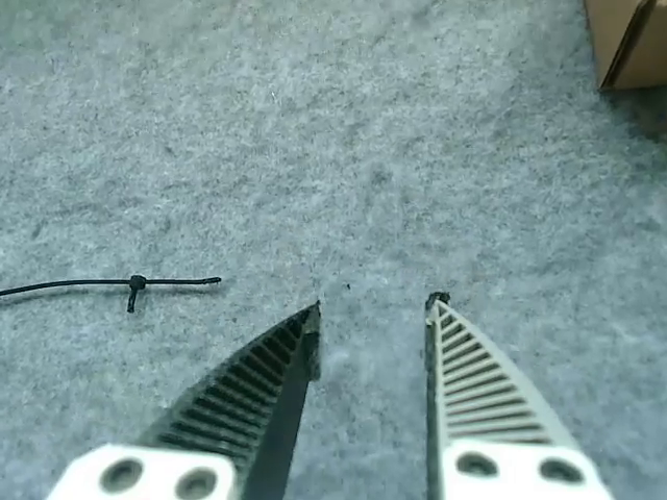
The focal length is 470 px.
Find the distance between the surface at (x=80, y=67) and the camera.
~23 cm

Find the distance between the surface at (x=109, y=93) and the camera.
~22 cm

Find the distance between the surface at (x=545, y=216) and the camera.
~16 cm

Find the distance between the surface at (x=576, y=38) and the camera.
~17 cm

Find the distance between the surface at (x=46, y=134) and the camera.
~22 cm

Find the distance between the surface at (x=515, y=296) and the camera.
~15 cm

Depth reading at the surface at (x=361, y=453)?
~15 cm

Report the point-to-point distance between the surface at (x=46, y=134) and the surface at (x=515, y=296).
~22 cm

